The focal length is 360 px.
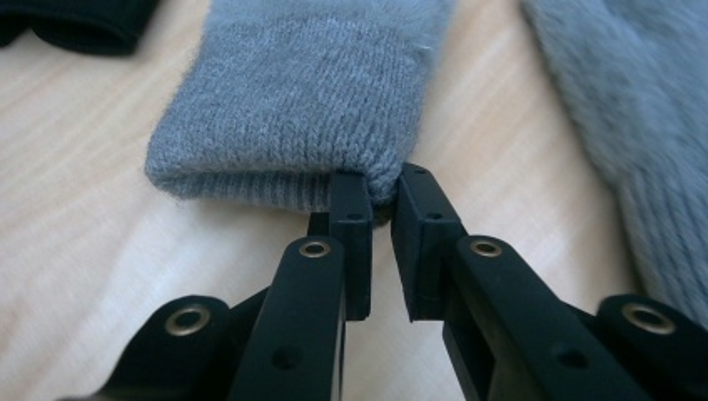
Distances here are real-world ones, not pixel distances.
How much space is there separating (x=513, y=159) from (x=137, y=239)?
0.15 metres

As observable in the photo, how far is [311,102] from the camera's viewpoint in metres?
0.10

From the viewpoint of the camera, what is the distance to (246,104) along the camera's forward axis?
0.324 ft

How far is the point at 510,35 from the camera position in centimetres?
17.3

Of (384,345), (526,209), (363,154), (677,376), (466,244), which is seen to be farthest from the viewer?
(526,209)

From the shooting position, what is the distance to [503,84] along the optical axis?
0.16 metres

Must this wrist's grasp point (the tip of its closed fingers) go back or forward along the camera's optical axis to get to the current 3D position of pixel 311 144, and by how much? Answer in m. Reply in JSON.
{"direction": "back", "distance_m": 0.017}

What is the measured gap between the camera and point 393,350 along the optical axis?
0.398 feet

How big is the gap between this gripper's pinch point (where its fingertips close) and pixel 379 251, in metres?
0.02

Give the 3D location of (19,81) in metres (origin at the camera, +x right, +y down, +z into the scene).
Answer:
(-0.137, -0.049, 0.148)

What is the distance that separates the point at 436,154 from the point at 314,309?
0.342 feet

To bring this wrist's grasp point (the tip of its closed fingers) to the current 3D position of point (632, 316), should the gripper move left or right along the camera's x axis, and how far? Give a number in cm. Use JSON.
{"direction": "right", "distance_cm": 3.6}

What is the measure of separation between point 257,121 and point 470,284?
0.07 m

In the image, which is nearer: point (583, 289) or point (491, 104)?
point (583, 289)

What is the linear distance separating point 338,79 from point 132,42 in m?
0.10

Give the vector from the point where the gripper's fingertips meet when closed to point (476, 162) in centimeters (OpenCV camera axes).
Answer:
(4.0, -1.7, 3.6)

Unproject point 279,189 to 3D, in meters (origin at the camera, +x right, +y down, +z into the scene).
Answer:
(-0.022, -0.003, 0.107)

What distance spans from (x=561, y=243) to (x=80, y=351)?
0.17m

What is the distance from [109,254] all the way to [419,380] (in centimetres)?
11.5

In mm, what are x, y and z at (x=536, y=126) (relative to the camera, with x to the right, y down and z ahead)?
(79, -32, 156)

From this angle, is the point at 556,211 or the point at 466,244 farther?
the point at 556,211

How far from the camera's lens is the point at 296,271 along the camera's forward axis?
0.07 metres

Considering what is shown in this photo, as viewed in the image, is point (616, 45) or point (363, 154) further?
point (616, 45)

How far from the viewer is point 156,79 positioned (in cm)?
15.2

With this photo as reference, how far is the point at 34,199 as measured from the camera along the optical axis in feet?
0.43

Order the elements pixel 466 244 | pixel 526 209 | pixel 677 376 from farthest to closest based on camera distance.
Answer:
pixel 526 209 > pixel 466 244 > pixel 677 376

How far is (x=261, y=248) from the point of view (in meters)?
0.13
